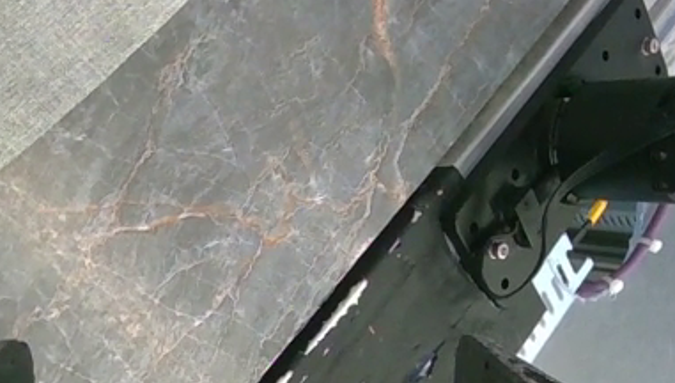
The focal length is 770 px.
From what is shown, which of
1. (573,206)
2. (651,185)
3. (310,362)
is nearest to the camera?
(310,362)

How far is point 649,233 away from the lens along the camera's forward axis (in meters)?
0.49

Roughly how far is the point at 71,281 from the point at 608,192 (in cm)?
27.2

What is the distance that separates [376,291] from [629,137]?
141 millimetres

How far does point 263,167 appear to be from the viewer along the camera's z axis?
0.32 m

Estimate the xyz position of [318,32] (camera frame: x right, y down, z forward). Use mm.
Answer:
(-10, -66, 331)

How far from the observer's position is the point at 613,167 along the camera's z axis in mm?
392

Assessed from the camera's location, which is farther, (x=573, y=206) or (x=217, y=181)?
(x=573, y=206)

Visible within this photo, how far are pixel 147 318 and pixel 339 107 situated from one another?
0.410 feet

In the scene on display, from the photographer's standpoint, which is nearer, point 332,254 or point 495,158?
point 332,254

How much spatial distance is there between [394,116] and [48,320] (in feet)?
0.60

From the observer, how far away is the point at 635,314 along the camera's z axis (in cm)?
51.0

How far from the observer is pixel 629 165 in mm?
385

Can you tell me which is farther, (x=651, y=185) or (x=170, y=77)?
(x=651, y=185)

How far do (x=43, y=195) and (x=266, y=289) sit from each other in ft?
0.34

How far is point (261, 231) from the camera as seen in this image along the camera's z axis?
317 mm

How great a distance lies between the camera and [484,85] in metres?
0.40

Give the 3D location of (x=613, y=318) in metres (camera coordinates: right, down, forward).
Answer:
(0.171, 0.080, 0.496)

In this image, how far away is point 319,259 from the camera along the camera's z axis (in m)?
0.34

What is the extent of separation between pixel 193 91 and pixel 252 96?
2.7 cm

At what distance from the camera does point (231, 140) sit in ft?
1.00

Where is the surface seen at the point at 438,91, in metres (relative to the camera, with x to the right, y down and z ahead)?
(0.047, -0.047, 0.381)

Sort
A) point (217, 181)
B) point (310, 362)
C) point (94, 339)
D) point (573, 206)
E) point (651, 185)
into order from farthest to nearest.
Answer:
1. point (573, 206)
2. point (651, 185)
3. point (310, 362)
4. point (217, 181)
5. point (94, 339)
